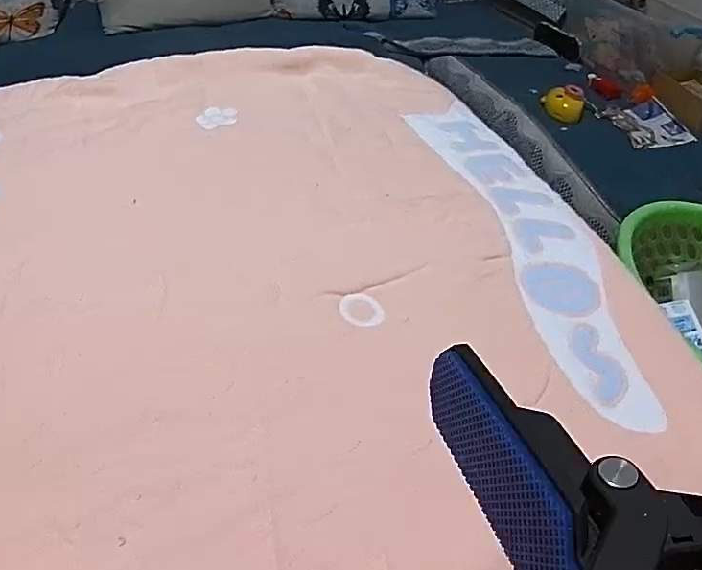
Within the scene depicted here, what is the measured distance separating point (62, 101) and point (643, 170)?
3.984 ft

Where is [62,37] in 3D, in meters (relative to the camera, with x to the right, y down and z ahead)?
(-0.851, -0.744, 1.512)

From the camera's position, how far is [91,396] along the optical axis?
273 mm

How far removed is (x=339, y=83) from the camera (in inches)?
23.24

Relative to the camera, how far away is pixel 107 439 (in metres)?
0.257

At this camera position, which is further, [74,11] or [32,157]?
[74,11]

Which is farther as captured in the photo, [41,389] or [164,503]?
[41,389]

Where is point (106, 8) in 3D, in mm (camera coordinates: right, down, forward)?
(-759, -889, 1626)

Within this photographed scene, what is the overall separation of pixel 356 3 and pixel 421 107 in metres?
1.490

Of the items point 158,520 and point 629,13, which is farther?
point 629,13

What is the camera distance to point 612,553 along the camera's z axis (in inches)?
2.61

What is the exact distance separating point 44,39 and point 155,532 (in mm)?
1718

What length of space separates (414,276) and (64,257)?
0.226m

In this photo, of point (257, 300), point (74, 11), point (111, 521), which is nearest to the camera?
point (111, 521)

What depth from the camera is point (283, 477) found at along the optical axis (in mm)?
259

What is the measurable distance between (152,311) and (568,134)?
1229 mm

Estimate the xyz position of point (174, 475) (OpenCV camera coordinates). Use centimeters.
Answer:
(-7.5, 8.9, 25.0)

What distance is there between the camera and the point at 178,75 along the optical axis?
1.842 ft

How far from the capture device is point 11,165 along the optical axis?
41.8 centimetres

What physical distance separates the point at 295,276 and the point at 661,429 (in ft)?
0.805

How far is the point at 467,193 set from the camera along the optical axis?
1.518ft

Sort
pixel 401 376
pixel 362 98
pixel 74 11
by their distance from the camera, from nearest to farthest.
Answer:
pixel 401 376 → pixel 362 98 → pixel 74 11

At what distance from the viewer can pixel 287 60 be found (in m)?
0.602
